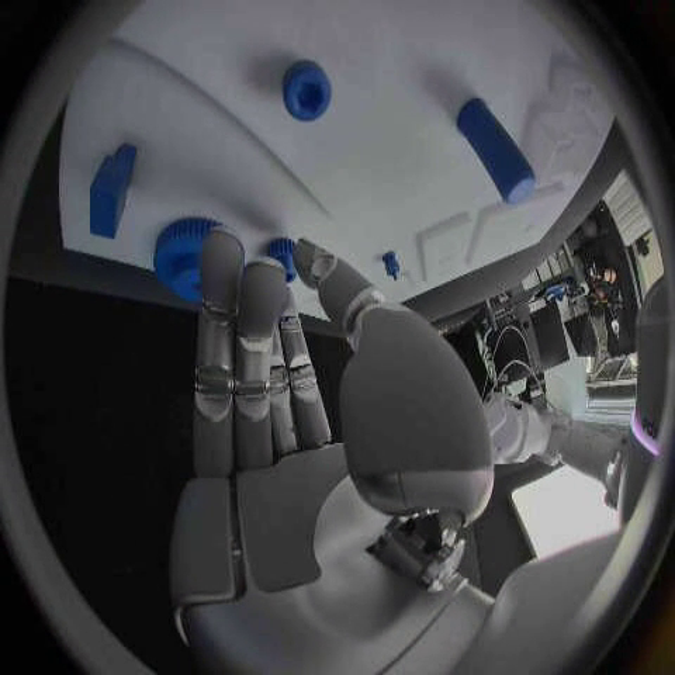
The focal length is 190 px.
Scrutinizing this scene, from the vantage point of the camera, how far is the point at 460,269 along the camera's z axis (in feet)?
0.765

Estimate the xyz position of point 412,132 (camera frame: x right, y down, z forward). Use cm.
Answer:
(4.0, -8.0, 6.8)

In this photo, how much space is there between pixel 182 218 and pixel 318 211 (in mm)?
81

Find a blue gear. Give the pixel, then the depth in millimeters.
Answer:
[179,258], 87 millimeters

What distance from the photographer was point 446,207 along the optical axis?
122 mm

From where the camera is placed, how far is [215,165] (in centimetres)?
6.3

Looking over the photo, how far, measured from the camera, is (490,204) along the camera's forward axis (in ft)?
0.391

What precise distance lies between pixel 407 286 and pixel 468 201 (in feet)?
0.469

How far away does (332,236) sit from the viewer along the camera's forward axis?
13.3 cm

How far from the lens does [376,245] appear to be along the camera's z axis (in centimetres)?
15.5

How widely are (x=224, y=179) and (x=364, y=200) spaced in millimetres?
81

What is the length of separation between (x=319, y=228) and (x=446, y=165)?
0.294 feet

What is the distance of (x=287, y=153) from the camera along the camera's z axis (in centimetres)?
7.0

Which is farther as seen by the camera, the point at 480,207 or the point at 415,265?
the point at 415,265

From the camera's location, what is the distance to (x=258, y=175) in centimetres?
7.6

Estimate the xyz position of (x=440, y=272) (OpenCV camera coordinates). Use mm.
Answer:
(146, -69, 225)

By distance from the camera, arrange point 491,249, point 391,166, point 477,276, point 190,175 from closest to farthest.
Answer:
point 190,175 → point 391,166 → point 491,249 → point 477,276

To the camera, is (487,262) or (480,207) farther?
(487,262)
